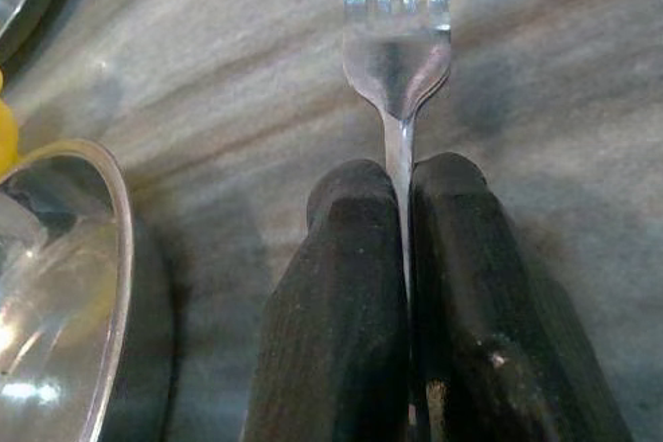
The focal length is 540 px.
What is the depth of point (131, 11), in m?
0.289
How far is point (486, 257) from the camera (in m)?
0.065
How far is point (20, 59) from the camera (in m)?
0.374
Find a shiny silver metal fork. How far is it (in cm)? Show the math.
Location: (396, 14)
Edge pixels: (347, 77), (445, 77)
Apparent size = 445 - 347 = 98 px
Physical size: about 2.2 cm
Depth = focal length * physical size / apparent size = 540 * 2.2 / 98 = 12.1 cm
